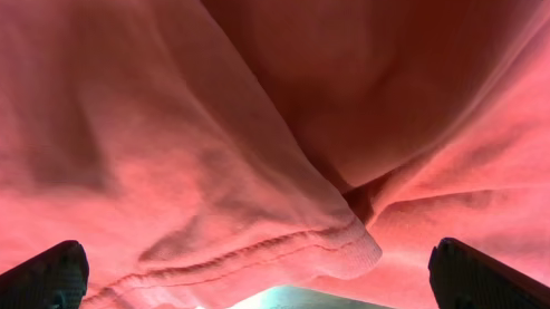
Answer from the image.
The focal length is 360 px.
> up or down, gripper frame, gripper line to the red cloth at (125, 56), how far
A) down: 4.5 cm B) up: 4.5 cm
B
> Tell me the distance from the viewpoint to the red cloth at (125, 56).
A) 16.7 cm B) 10.6 cm
B
> How far to the side of the end effector does the red cloth at (125, 56) lie?
A) right: 3.9 cm B) left: 3.9 cm
B
